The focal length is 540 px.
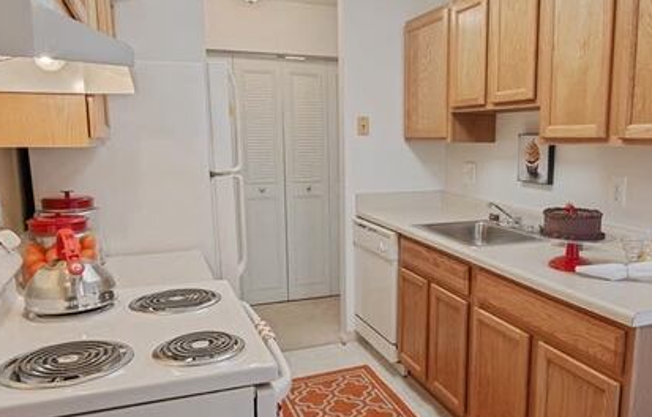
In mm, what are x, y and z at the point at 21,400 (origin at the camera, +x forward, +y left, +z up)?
(1082, 563, -361)

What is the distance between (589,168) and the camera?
2.41 meters

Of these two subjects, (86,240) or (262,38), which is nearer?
(86,240)

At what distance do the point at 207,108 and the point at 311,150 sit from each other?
1.93 meters

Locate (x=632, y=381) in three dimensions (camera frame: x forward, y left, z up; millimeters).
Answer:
(1419, -868, -491)

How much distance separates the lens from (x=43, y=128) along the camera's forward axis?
1.92 metres

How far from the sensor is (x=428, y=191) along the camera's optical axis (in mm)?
3622

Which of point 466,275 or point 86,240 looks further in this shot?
point 466,275

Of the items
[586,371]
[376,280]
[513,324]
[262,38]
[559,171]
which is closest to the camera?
[586,371]

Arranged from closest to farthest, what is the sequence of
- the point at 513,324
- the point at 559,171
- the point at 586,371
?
the point at 586,371
the point at 513,324
the point at 559,171

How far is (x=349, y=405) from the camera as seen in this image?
2741 millimetres

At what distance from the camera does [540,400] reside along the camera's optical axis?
180 cm

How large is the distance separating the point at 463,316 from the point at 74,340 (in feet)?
5.04

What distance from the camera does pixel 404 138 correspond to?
3.52m

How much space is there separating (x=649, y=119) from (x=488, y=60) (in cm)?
105

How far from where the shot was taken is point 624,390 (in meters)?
1.44

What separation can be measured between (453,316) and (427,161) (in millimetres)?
1442

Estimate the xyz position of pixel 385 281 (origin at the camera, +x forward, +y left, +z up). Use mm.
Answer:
(3101, -354, -428)

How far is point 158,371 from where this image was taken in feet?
3.88

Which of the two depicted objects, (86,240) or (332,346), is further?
(332,346)

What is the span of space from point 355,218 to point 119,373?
240cm

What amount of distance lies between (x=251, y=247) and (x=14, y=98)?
104 inches

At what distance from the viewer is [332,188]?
4.53 metres
